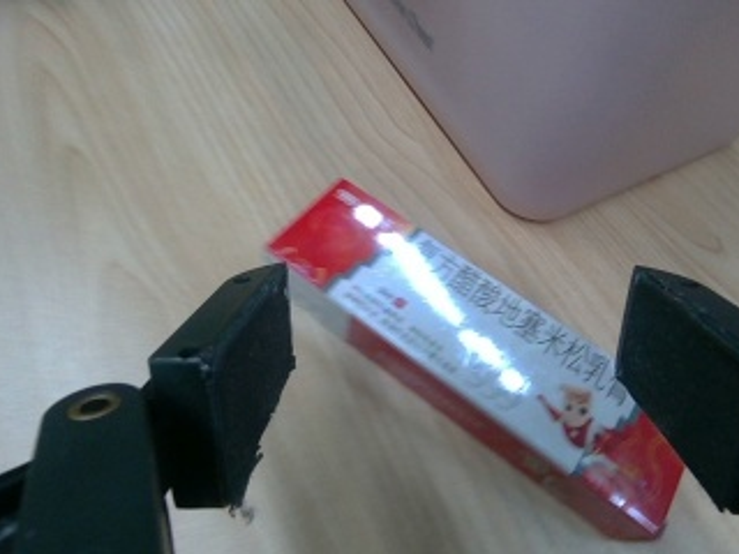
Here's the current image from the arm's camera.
- distance from point (615, 201) to point (222, 123)?
1. 175mm
2. 361mm
3. 747mm
- 1
- distance from point (213, 171) to point (687, 51)?
1. 270mm
2. 170mm
- 2
- distance from point (670, 26) to point (576, 469)?
1. 180mm
2. 84mm
3. 123mm
4. 57mm
- 3
- From where this photo was taken, how far away is point (576, 469)?
1. 136mm
2. 235mm
- 1
- Compared with point (670, 26), is point (428, 518) closer to the camera?
1. No
2. Yes
- 1
- Find the depth of point (687, 51).
1. 139mm
2. 96mm
3. 67mm
4. 200mm
- 1
- From this vantage point, how far off is point (615, 201)?
1. 138mm
2. 215mm
- 2
